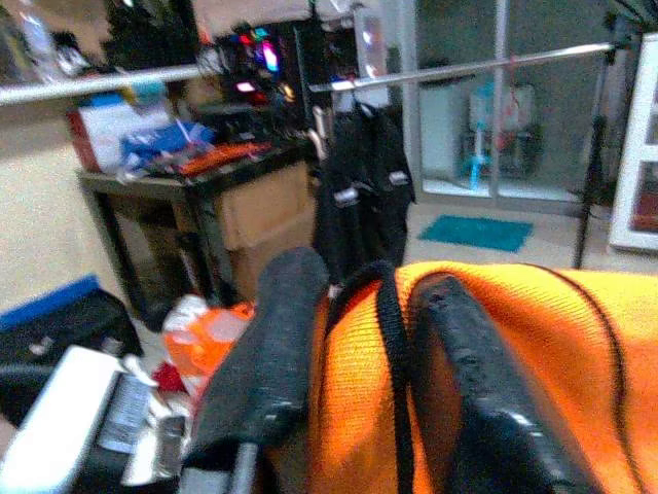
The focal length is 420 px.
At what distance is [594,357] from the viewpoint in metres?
0.092

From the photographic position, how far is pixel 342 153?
0.932 m

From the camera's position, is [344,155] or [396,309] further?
[344,155]

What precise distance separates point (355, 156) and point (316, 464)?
90.8 cm

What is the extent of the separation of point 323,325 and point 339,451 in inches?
1.07

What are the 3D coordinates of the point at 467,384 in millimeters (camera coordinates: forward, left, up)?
(62, -21, -21)

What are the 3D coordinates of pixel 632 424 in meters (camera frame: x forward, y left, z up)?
(0.111, -0.082, -0.048)

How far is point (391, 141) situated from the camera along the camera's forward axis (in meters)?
1.036

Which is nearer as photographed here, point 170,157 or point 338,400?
point 338,400

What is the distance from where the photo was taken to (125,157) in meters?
1.379

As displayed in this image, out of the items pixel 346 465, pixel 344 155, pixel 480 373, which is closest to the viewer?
pixel 480 373

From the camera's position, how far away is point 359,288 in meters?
0.096

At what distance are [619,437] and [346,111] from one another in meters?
0.917

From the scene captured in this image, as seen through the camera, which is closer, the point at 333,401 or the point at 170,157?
the point at 333,401

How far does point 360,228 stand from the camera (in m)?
0.985

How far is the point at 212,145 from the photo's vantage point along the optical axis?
1.473 metres

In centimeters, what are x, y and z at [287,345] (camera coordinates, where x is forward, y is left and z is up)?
(6.4, 0.6, -1.6)

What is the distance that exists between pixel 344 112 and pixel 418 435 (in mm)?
932

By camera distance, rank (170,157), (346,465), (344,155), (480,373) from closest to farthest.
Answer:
(480,373) < (346,465) < (344,155) < (170,157)

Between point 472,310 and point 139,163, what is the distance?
4.786 feet

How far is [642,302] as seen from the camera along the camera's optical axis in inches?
3.73

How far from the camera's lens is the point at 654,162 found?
56.41 inches
